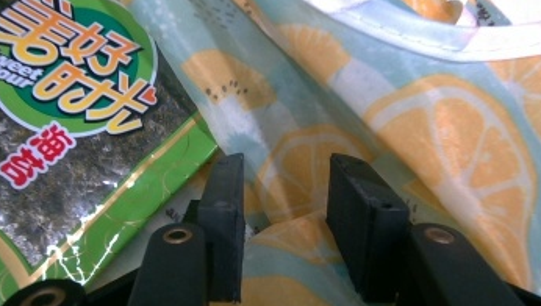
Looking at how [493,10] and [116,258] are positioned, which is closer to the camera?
[116,258]

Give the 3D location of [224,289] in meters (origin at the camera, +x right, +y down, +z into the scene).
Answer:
(-0.010, 0.030, 0.072)

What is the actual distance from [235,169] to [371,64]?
4.8cm

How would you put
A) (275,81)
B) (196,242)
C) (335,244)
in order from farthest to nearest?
(275,81) → (335,244) → (196,242)

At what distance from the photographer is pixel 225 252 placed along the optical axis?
7.1cm

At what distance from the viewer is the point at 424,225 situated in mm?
73

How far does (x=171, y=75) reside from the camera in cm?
11.1

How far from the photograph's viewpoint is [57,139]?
0.324 feet

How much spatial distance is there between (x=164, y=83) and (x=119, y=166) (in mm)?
30

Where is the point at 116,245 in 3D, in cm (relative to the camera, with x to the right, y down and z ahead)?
(-4.3, 2.6, 9.3)

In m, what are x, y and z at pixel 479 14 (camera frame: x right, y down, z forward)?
(0.083, -0.055, 0.138)

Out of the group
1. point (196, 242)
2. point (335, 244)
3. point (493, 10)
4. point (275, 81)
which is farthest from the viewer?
point (493, 10)

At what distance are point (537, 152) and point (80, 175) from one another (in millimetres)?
126

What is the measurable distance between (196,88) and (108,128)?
30 millimetres

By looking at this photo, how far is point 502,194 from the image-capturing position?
3.41 inches

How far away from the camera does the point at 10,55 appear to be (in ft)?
0.33

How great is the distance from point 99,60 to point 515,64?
12.2cm

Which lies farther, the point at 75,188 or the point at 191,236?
the point at 75,188

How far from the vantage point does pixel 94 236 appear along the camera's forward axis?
0.09 meters

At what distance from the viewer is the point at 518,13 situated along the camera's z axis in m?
0.17

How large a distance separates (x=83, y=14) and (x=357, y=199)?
0.10 m

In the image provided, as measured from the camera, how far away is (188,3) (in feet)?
0.36

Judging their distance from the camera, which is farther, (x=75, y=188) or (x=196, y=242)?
(x=75, y=188)
